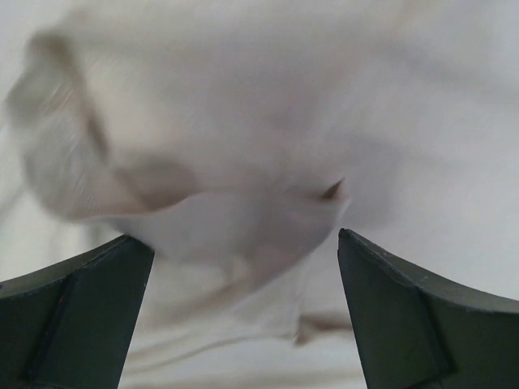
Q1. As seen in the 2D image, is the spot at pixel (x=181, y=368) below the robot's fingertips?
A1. yes

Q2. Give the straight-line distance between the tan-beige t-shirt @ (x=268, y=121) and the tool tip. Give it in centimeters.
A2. 5.4 centimetres

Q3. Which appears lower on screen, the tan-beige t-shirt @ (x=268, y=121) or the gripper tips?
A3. the gripper tips

